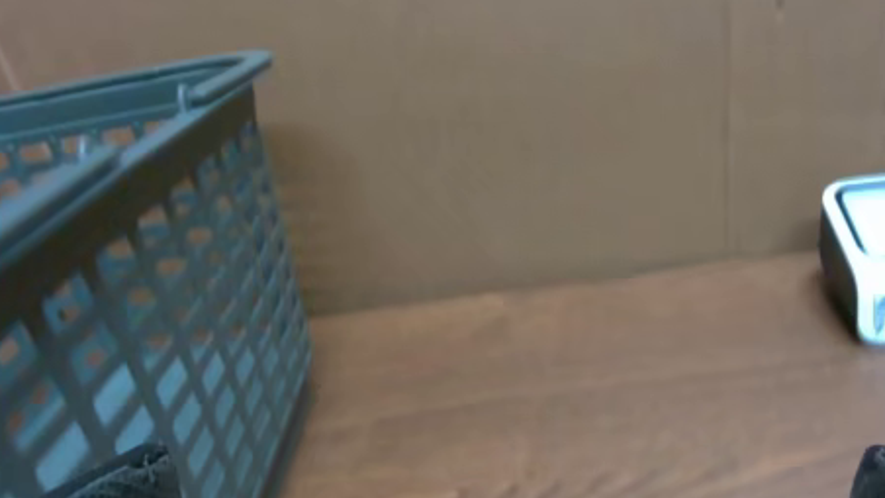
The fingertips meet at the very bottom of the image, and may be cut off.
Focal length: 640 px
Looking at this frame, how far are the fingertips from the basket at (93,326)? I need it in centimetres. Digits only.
22.6
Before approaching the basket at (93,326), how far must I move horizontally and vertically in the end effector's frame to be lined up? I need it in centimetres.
16.4 to the left / 6.3 down
